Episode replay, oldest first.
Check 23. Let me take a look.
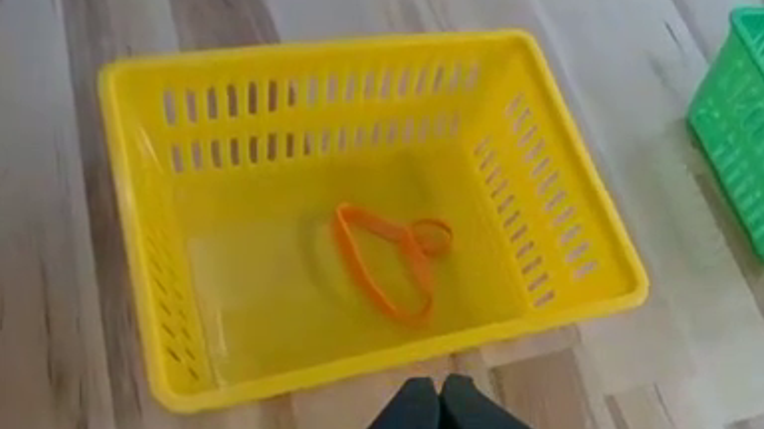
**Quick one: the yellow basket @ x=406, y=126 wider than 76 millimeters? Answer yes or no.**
Yes

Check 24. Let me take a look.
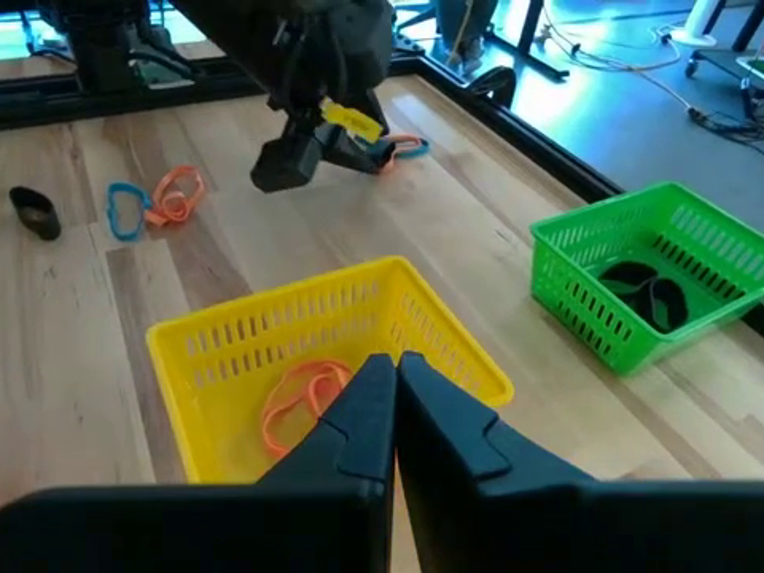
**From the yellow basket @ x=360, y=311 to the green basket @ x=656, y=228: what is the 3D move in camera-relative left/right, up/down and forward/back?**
Right by 239 millimeters, up by 62 millimeters, forward by 90 millimeters

